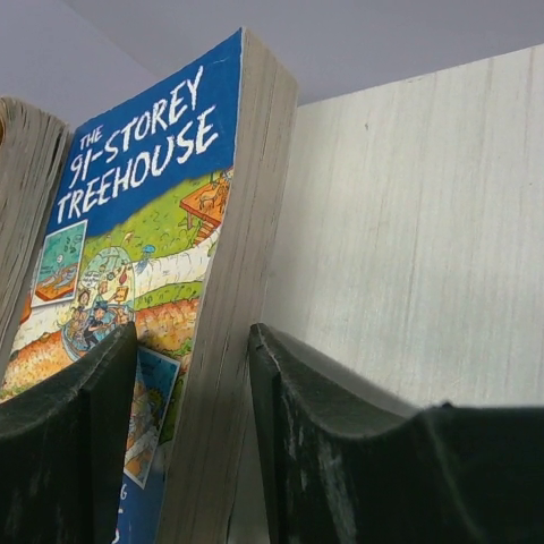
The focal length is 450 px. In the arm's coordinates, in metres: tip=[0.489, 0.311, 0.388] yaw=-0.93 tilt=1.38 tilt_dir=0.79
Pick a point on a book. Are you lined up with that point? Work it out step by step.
Book: pixel (152, 226)
Spot straight below the gripper: (192, 333)
Offset right in the image ~ -0.010 m
Offset up in the image ~ 0.041 m
Image right, in the arm's axes = (cos(yaw), sin(yaw)) = (cos(-0.93), sin(-0.93)) = (0.598, -0.802)
Image up, in the arm's axes = (-sin(yaw), cos(yaw)) = (0.802, 0.598)
Move = offset right * image right + offset up * image up = -0.010 * (0.598, -0.802) + 0.041 * (0.802, 0.598) = (0.027, 0.033) m
Goal = tip + move = (0.489, 0.311) + (0.027, 0.033) = (0.516, 0.344) m
Length of the move = sqrt(0.027**2 + 0.033**2) = 0.043 m
Lined up (within 0.02 m)? 0.043 >= 0.02, so no
